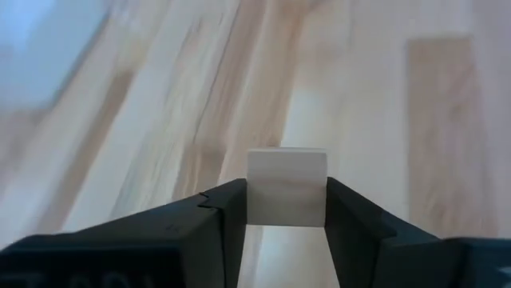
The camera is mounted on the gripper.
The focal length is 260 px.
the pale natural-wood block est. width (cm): 3.0
